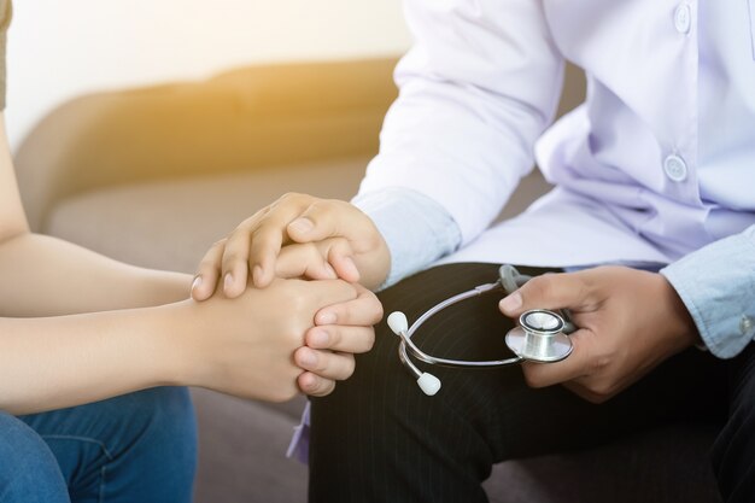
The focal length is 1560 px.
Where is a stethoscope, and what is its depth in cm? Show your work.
Location: (519, 339)
Endpoints: (398, 346), (572, 325)
Size in the image = √((572 - 398)² + (346 - 325)²) = 175 px
Actual size ≈ 12.7 cm
Distance from the camera = focal length · actual size / size in the image = 1560 · 12.7 / 175 = 113.2 cm
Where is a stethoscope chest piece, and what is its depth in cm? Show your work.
Location: (539, 337)
Endpoints: (509, 332), (571, 341)
Size in the image = √((571 - 509)² + (341 - 332)²) = 63 px
Actual size ≈ 4.5 cm
Distance from the camera = focal length · actual size / size in the image = 1560 · 4.5 / 63 = 111.4 cm
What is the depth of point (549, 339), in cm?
112.1
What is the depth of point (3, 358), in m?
1.16
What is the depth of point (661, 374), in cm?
126.1
